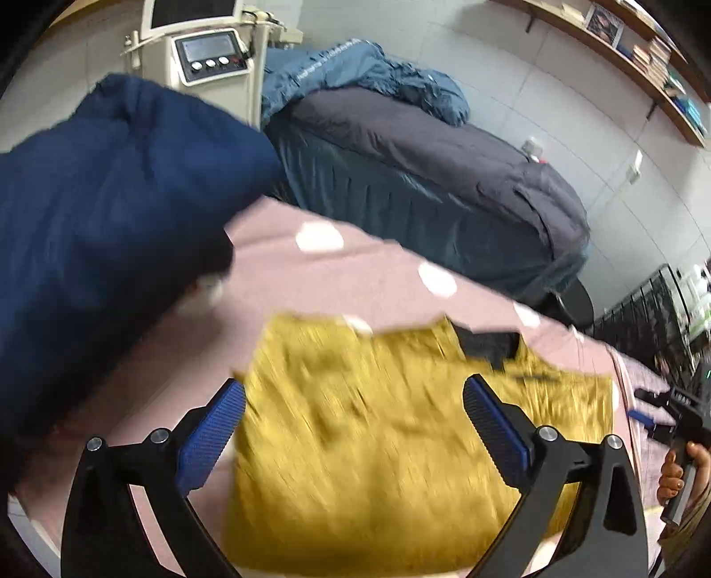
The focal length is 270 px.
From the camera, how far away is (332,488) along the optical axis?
19.2 centimetres

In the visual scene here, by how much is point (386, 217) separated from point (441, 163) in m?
0.30

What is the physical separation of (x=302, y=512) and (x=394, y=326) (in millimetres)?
259

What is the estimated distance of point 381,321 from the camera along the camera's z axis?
1.207 feet

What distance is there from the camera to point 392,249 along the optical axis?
0.44 meters

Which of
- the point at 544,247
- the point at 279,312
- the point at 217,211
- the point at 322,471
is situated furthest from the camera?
the point at 544,247

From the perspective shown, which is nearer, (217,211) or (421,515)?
(217,211)

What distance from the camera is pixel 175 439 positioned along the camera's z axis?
61 millimetres

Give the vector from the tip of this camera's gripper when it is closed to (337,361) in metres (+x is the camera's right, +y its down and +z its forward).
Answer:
(-0.019, 0.032, 0.149)

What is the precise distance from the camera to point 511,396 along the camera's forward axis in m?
0.30

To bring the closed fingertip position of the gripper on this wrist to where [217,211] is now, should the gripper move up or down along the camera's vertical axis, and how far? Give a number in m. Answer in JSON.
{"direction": "up", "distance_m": 0.086}

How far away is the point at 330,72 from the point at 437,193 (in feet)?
2.52

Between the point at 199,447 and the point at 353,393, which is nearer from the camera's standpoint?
the point at 199,447

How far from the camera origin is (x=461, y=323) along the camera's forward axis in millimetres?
392

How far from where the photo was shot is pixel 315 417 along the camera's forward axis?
24.1 centimetres

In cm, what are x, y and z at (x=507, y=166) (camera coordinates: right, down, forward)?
(52.2, -45.8, 75.6)

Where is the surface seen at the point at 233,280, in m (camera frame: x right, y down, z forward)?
(-0.171, -0.025, 0.347)

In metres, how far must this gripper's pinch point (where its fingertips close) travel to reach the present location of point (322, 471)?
0.14

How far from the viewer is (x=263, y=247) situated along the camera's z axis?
14.94 inches

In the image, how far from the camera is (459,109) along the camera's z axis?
958mm

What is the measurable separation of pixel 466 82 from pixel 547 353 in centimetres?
138.9

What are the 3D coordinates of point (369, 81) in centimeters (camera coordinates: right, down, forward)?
(6.1, -106.6, 102.4)

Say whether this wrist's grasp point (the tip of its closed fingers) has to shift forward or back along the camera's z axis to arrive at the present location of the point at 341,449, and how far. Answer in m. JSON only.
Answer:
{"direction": "forward", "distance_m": 0.090}

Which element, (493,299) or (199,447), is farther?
(493,299)

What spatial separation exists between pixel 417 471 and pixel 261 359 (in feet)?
0.65

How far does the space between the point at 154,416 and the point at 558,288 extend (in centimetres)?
116.8

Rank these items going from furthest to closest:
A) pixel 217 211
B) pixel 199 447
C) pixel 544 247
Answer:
1. pixel 544 247
2. pixel 217 211
3. pixel 199 447
